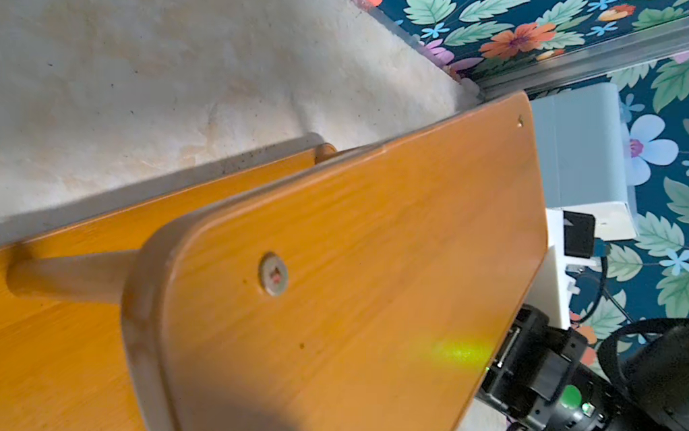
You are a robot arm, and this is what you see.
(1) So how far away from us is the surface at column 241, row 354 in this picture?
A) 9 mm B) 38 mm C) 19 mm D) 79 mm
Solution: D
(2) Give the depth of the surface at column 166, row 92 relative to the camera.
A) 248 mm B) 119 mm
Solution: A
(3) I need to know which is nearer the camera, the surface at column 34, row 255 or the surface at column 178, row 82.
A) the surface at column 178, row 82 B) the surface at column 34, row 255
Solution: B
